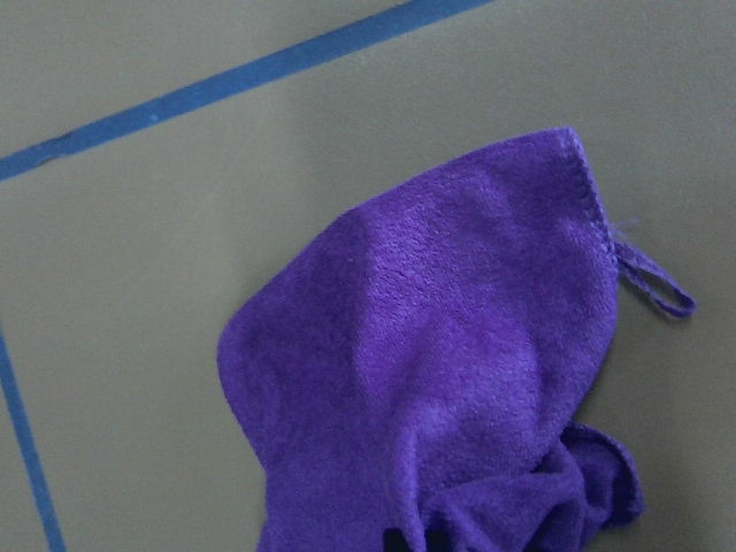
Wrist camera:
distance from the surface at <591, 59> to the surface at <669, 100> (cm) = 3
dist the surface at <565, 58> to the surface at <593, 482> (cm) = 15
direct distance the surface at <683, 234>–the surface at <666, 454> (cm) = 8
the surface at <669, 100> depth from viewpoint (cm) = 17
